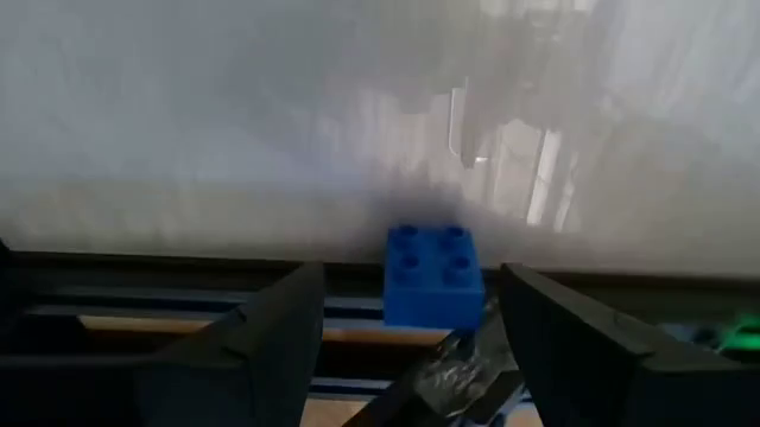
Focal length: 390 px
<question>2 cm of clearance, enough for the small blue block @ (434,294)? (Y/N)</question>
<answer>N</answer>
